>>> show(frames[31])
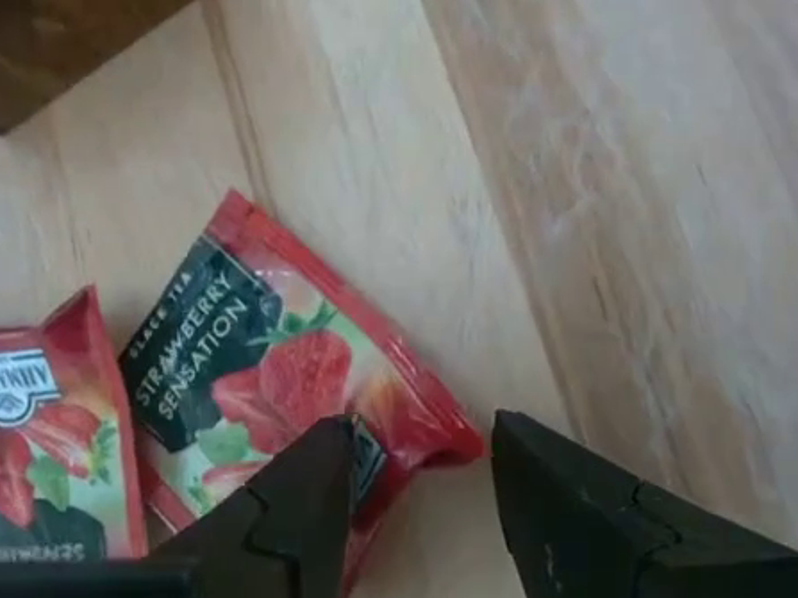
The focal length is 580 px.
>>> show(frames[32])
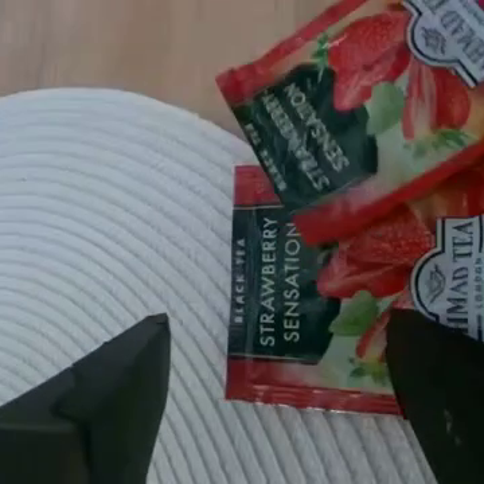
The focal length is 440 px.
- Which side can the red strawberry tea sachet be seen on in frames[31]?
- left
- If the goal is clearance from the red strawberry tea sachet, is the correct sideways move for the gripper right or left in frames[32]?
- left
